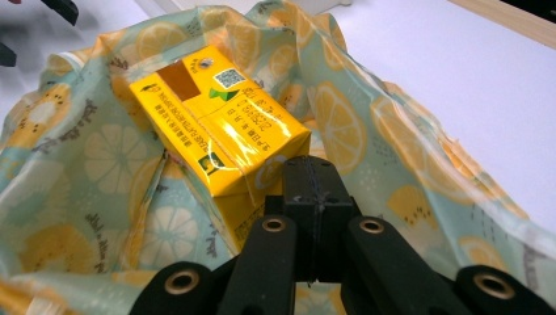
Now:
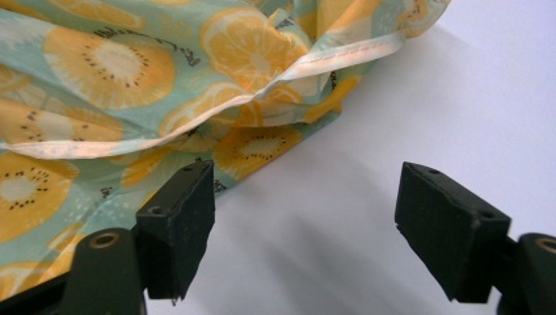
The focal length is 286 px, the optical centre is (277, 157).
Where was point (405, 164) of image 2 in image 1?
on the gripper
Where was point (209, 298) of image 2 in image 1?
out of view
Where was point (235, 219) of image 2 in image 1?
out of view
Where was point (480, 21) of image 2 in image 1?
out of view
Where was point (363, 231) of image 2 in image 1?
out of view
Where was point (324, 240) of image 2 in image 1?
out of view
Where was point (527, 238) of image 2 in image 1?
on the gripper
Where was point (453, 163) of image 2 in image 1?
out of view
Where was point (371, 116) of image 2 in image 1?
out of view
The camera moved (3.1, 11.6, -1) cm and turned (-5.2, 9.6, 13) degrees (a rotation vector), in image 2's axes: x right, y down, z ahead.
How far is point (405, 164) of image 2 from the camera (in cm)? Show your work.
In image 1: it moves with the camera, so can't triangulate
Depth ≈ 9.2 cm
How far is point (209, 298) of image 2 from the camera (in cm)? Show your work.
In image 1: out of view, so can't triangulate
Depth ≈ 11.9 cm
